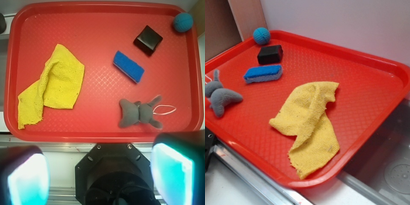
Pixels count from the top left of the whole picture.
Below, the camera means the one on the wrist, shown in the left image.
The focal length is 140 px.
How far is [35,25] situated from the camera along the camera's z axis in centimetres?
31.0

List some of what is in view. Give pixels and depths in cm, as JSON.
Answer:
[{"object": "tray", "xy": [100, 133], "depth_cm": 28.6}, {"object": "blue sponge", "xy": [128, 65], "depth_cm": 28.3}, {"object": "blue ball", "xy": [183, 22], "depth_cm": 28.3}, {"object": "yellow cloth", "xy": [53, 85], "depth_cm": 29.1}, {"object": "black box", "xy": [148, 40], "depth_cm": 28.8}, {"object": "grey plush toy", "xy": [139, 112], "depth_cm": 26.5}]

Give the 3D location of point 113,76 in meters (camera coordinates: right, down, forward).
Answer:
(0.024, -0.055, 0.302)

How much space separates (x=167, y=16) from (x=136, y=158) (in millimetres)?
326

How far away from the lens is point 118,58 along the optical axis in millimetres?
284

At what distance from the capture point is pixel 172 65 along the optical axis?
30.8cm

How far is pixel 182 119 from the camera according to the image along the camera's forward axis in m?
0.297

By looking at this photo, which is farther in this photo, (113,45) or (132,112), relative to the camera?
(113,45)

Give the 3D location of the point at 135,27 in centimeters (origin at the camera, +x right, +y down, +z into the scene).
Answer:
(7.5, -17.1, 31.4)

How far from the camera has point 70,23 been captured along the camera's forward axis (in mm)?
311

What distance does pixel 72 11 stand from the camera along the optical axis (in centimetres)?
31.2

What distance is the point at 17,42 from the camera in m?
0.303

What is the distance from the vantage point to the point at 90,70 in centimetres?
30.2

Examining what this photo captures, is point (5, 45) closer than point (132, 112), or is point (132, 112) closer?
point (132, 112)

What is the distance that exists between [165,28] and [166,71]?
0.333 ft

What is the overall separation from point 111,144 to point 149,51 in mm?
208

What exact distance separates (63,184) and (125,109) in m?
0.200
